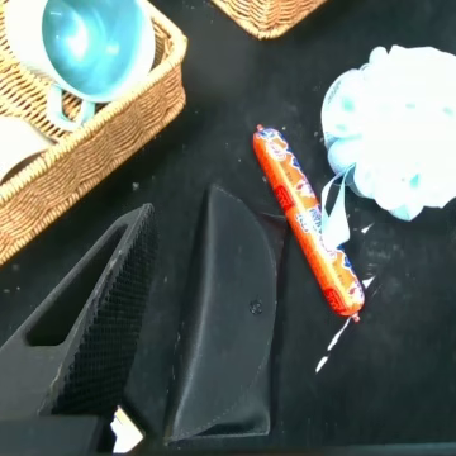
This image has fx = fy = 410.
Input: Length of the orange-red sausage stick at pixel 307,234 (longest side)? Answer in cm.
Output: 17.1 cm
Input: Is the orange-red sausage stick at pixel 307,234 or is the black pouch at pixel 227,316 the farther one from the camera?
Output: the orange-red sausage stick
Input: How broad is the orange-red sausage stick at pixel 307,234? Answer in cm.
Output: 2.5 cm
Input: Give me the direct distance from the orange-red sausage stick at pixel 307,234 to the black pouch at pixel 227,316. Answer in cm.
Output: 8.8 cm
